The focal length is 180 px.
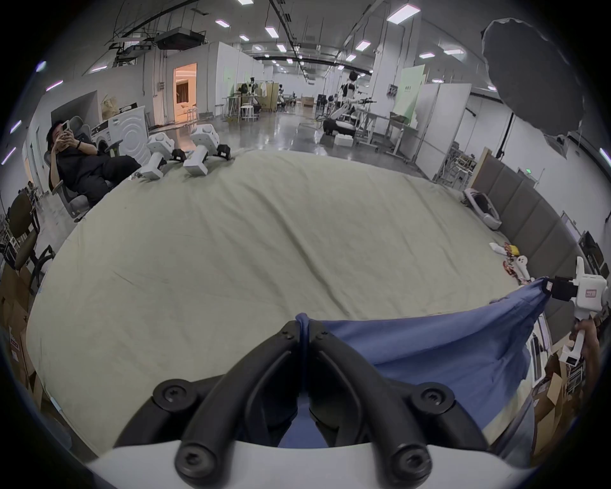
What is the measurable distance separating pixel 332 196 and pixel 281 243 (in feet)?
0.816

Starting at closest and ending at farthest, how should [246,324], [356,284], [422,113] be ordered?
[246,324], [356,284], [422,113]

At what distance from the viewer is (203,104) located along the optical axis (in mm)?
4271

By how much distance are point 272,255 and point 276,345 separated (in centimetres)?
25.7

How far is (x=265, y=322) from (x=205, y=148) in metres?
0.644

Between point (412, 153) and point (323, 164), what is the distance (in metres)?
3.384

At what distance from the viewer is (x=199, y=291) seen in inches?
10.05

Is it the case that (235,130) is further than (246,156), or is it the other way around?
(235,130)

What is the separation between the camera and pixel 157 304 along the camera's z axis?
221mm

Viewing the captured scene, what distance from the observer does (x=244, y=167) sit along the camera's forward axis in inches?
23.94

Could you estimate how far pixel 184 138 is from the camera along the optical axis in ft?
9.585

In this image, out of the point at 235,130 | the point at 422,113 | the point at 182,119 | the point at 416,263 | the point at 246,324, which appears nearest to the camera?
the point at 246,324

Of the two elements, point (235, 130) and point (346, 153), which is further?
point (235, 130)

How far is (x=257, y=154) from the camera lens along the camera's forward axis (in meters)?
0.719

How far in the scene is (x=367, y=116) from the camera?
3.088 metres

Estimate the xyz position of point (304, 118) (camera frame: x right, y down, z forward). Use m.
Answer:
(-0.044, -3.875, 4.648)

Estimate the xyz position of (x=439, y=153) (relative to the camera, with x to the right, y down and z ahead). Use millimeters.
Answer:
(2058, -1421, 2045)

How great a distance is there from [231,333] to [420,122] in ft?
13.574

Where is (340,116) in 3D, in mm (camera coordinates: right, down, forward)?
(730, -2740, 3151)

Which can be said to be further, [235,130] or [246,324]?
[235,130]

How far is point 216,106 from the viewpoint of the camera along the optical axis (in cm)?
429.4

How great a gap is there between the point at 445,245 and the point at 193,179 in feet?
2.767

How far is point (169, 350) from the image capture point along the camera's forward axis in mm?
179
